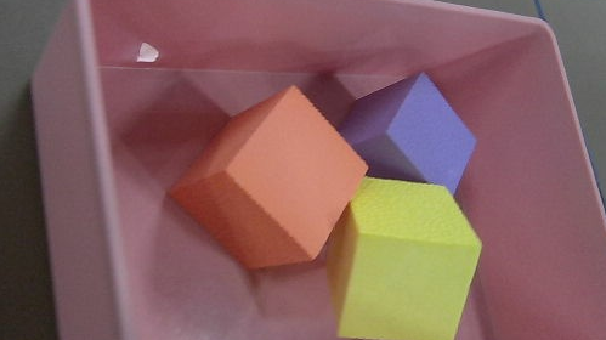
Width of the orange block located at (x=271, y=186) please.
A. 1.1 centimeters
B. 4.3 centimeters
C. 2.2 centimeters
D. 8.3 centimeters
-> D
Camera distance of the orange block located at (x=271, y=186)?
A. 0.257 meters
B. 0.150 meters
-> A
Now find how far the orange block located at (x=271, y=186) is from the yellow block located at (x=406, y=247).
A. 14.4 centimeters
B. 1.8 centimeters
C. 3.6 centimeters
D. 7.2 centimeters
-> D
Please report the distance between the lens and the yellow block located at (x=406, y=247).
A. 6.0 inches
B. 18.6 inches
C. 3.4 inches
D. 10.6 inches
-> D
